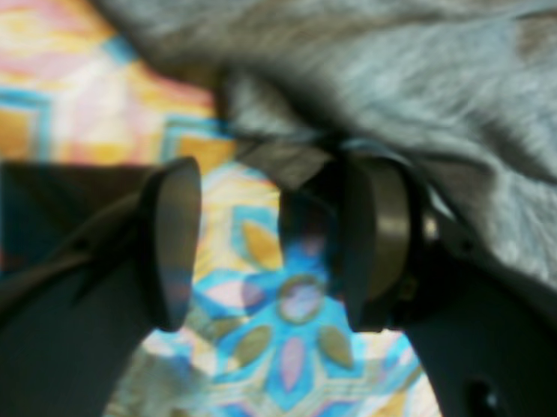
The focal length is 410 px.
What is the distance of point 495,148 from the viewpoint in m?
0.128

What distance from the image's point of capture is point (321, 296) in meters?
0.127

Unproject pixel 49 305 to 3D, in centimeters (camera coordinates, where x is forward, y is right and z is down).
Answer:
(6.4, -3.6, 1.5)

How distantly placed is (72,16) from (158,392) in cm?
10.5

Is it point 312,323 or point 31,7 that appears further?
point 312,323

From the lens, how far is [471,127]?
0.125 metres

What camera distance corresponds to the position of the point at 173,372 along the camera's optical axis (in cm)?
11.8

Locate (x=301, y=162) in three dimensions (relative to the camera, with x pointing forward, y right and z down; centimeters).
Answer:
(11.3, 0.6, -1.3)

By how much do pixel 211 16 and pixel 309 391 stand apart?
11.7 cm

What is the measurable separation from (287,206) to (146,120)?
0.149ft

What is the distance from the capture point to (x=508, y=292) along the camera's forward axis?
0.066 meters

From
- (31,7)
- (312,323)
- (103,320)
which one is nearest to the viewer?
(103,320)

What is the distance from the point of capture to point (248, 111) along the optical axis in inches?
4.50

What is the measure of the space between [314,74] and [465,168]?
5.6 centimetres

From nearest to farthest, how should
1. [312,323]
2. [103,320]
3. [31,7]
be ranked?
[103,320], [31,7], [312,323]

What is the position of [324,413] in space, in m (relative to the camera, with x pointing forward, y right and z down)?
(0.133, 0.015, 0.067)

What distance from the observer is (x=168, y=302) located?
89 mm

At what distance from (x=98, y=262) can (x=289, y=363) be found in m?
0.075

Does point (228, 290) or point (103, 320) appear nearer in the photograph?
point (103, 320)

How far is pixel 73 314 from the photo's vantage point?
0.070 metres

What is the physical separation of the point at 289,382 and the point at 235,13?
0.112m

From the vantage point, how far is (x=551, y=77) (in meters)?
0.130
